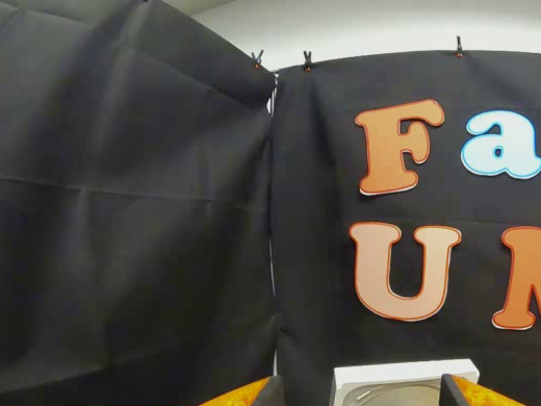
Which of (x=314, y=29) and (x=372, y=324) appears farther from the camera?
(x=314, y=29)

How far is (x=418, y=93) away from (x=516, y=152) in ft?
1.20

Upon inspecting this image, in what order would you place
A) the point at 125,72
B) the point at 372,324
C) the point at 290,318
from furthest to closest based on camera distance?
1. the point at 290,318
2. the point at 372,324
3. the point at 125,72

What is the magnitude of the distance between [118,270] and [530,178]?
103.4 cm

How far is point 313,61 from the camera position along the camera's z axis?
3.872 feet

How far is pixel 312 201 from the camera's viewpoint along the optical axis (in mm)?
1073

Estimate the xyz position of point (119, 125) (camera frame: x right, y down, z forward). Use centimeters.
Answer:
(-36.1, -20.7, 70.4)

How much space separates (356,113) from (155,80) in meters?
0.61

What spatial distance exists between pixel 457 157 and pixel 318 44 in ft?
2.60

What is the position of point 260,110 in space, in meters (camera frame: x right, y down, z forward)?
(-0.050, -0.373, 1.163)

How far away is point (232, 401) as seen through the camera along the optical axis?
0.12 metres

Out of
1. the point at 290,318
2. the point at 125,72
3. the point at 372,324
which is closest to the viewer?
the point at 125,72

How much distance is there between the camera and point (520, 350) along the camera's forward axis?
592 mm

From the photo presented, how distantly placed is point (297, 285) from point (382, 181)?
463mm

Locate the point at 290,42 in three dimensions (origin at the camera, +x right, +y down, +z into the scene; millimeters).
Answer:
(36, -764, 1254)

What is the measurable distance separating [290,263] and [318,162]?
390 millimetres

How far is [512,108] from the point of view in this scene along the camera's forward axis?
0.73 m

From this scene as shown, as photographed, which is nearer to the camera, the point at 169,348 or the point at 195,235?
the point at 169,348

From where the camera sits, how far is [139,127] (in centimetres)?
75.2

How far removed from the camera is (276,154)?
117.4 centimetres

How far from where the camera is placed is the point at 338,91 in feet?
3.48

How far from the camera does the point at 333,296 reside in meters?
0.98

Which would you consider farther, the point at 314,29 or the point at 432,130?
the point at 314,29
